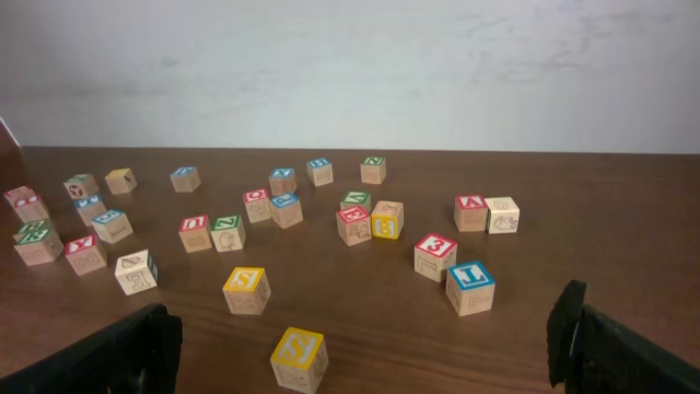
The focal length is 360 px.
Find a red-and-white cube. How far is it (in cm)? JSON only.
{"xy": [435, 250], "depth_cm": 33.6}
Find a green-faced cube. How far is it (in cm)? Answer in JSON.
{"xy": [226, 226], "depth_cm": 41.1}
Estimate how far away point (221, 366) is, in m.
0.284
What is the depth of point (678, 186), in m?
0.446
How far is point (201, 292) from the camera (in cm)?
36.0
